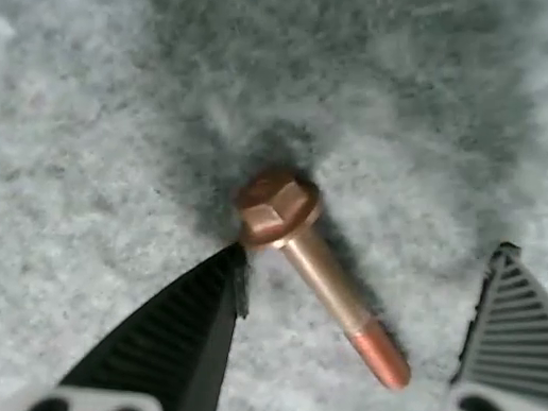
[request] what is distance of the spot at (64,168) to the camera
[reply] The spot at (64,168) sits about 4.6 in away.
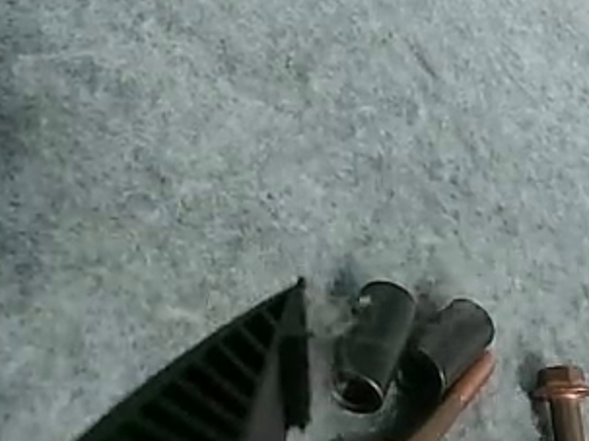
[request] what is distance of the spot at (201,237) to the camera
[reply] The spot at (201,237) sits about 8.8 in away.
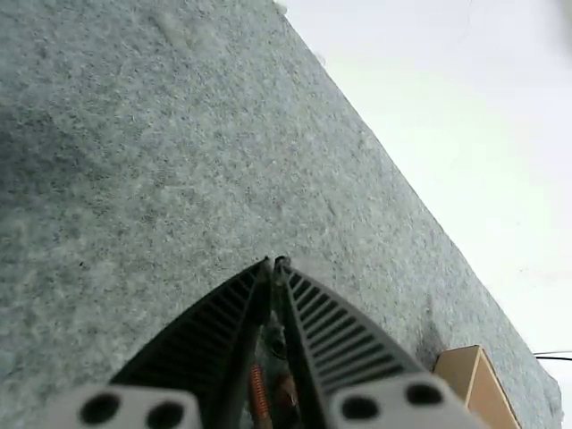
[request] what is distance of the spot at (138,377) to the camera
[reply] The spot at (138,377) sits about 3.4 in away.
